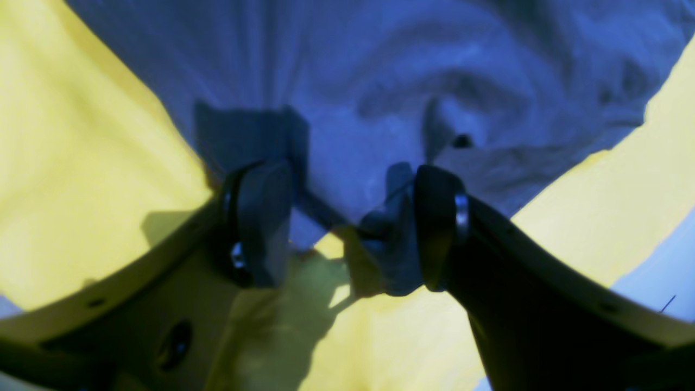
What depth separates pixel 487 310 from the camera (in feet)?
0.24

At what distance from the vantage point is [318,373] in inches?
8.04

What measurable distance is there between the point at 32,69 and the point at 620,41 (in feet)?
0.82

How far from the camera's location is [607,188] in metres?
0.21

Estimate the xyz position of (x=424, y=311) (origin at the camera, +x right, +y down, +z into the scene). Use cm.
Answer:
(5.4, 8.2, 21.0)

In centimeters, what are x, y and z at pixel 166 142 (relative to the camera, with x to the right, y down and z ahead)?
(-7.0, -2.1, 11.4)

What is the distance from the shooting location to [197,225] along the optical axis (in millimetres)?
79

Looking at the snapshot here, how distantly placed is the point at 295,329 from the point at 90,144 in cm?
13.6

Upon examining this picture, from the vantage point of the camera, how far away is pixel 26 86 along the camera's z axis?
0.10 metres

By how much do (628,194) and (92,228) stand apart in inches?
13.15

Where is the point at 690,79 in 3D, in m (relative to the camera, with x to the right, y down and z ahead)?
(0.220, -0.075, 0.186)

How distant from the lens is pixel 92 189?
11.4 centimetres

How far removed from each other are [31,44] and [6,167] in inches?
1.73

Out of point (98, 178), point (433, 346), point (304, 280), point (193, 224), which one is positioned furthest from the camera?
point (433, 346)

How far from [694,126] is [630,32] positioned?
12.2cm

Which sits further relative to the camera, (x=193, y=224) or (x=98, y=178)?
(x=98, y=178)

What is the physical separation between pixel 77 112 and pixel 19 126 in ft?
0.06

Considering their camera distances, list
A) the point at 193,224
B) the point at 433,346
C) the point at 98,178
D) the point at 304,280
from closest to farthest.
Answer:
the point at 193,224 → the point at 98,178 → the point at 304,280 → the point at 433,346

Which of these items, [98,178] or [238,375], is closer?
[98,178]

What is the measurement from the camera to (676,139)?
0.21 meters

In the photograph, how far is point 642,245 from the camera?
10.59 inches

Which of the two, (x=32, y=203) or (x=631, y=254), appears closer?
(x=32, y=203)

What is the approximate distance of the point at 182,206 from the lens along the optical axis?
0.413ft
